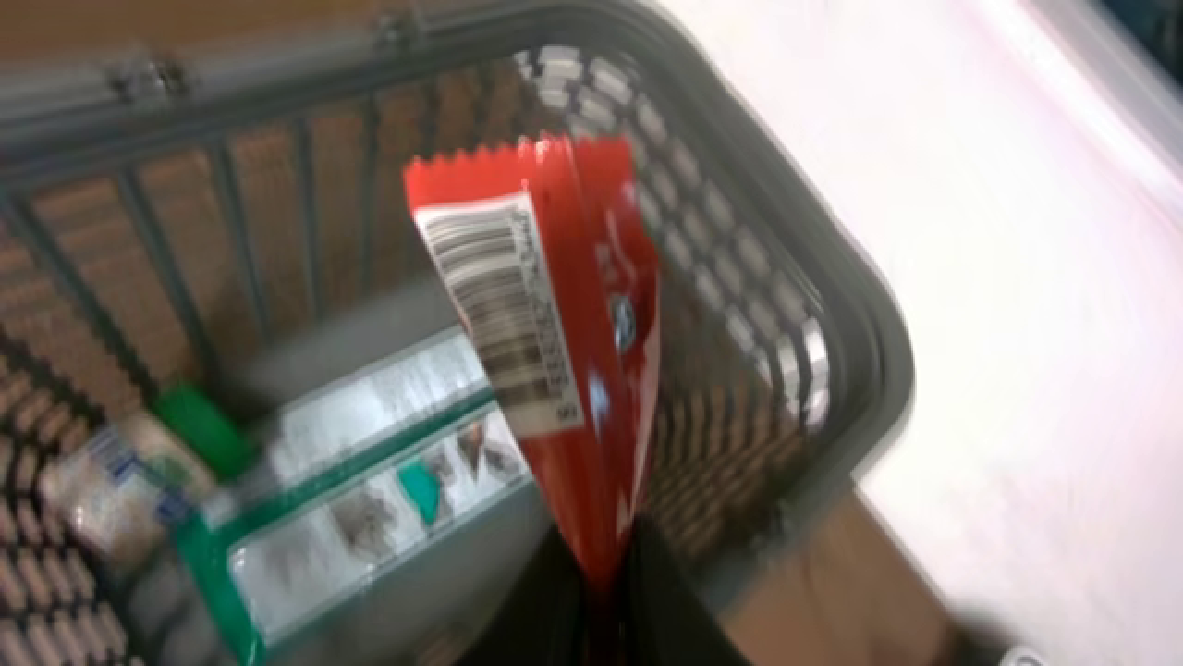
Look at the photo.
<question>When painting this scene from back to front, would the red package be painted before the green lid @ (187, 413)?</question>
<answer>No.</answer>
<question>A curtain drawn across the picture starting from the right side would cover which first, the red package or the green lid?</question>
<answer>The red package.</answer>
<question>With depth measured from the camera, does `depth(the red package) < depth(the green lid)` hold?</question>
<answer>Yes.</answer>
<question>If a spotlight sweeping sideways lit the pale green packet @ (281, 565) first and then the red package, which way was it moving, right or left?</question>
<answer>Right.</answer>
